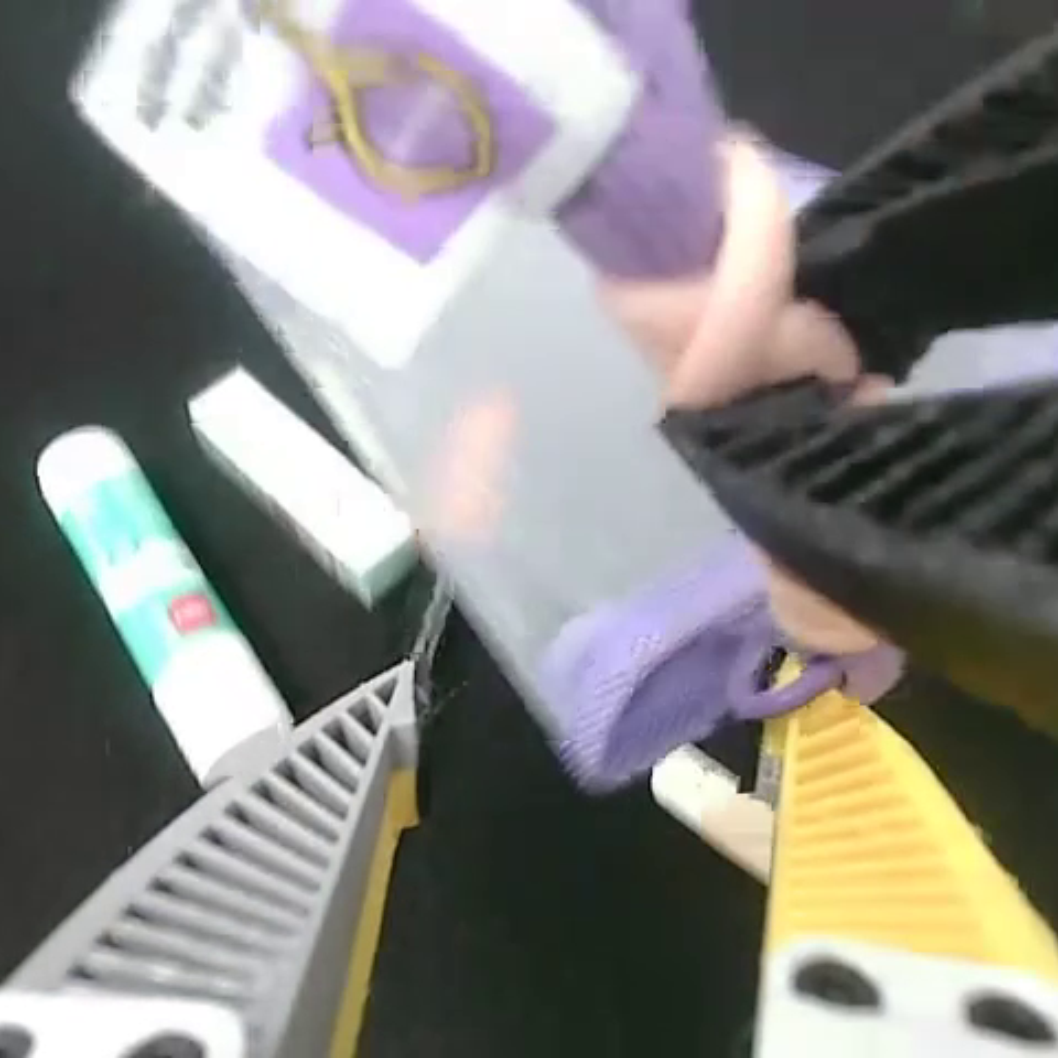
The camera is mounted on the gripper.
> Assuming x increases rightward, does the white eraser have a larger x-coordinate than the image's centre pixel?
No
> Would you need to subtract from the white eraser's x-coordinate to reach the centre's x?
No
